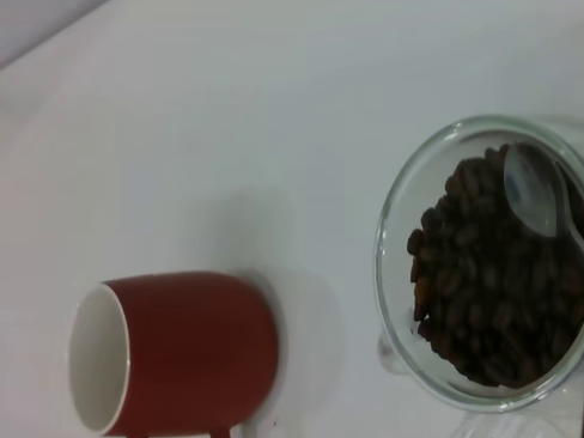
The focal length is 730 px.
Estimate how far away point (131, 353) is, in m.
0.347
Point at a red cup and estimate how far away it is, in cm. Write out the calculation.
Position in the image: (174, 351)
Edge pixels: (70, 386), (271, 386)
Size in the image = 271 - 70 = 201 px
True size ~ 10.7 cm
Depth = focal length * true size / size in the image = 730 * 10.7 / 201 = 38.9 cm
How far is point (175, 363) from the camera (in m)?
0.360
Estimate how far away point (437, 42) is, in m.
0.337
